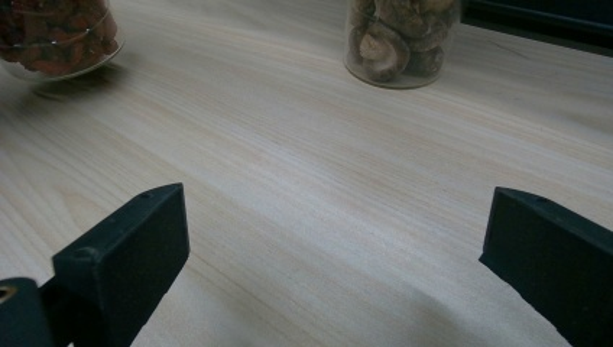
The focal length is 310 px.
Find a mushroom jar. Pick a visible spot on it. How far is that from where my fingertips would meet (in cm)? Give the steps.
Where the fingertips would meet: at (330, 197), depth: about 11.2 cm
Mushroom jar: at (399, 31), depth: about 16.5 cm
Ahead = object depth - fingertip depth = 16.5 - 11.2 = 5.3 cm
Right of the fingertips: about 4.1 cm
Down from the fingertips: about -8.4 cm
Total distance = sqrt(ahead^2 + right^2 + down^2) = sqrt(5.3^2 + 4.1^2 + (-8.4)^2) = 10.7 cm
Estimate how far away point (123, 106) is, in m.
0.184
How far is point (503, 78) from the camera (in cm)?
19.2
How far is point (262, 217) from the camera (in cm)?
13.3
